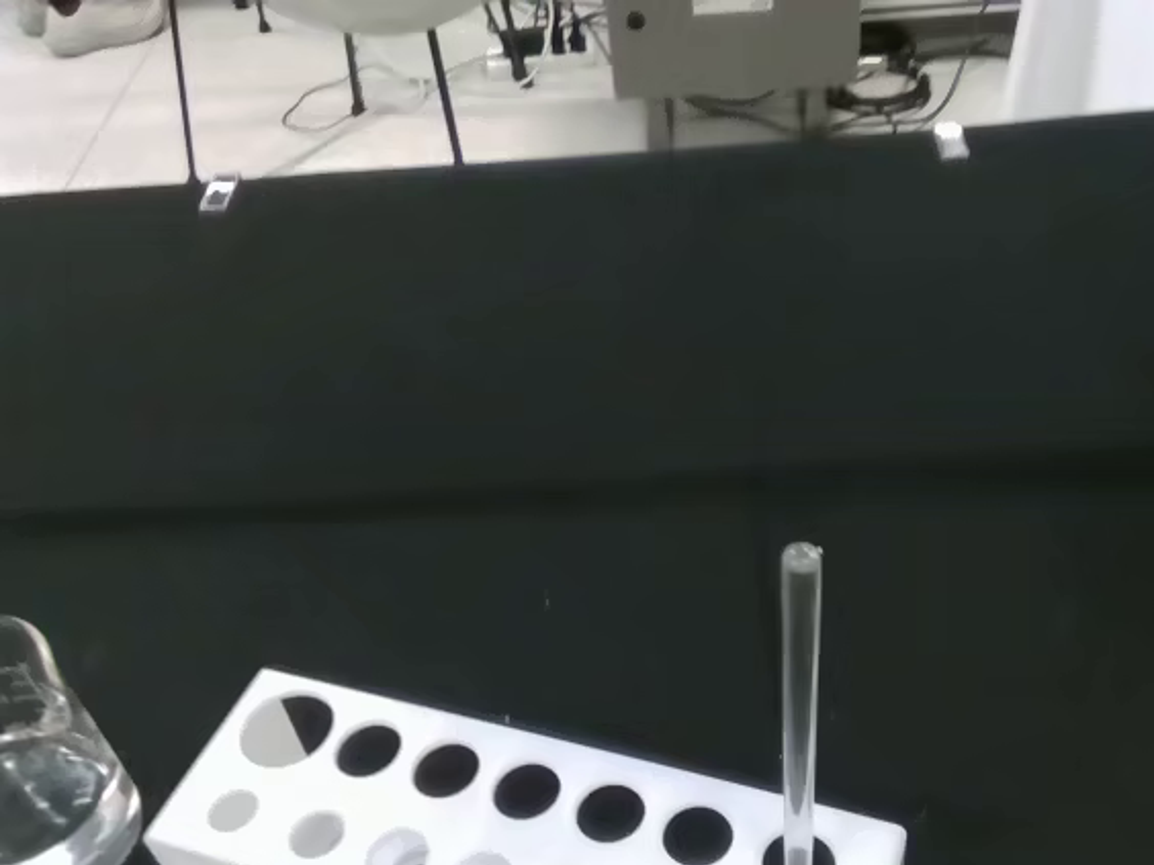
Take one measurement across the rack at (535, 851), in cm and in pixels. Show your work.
True size ≈ 23.5 cm
Edge pixels: (150, 826), (901, 826)
Apparent size = 901 − 150 = 751 px
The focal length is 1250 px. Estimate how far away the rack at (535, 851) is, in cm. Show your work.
Distance = focal length × true size / apparent size = 1250 × 23.5 / 751 = 39.1 cm
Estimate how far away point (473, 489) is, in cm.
63.1
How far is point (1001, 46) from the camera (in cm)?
251.3
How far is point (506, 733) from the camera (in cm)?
41.4
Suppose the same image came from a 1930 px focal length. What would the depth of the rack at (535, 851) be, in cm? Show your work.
Distance = focal length × true size / apparent size = 1930 × 23.5 / 751 = 60.4 cm
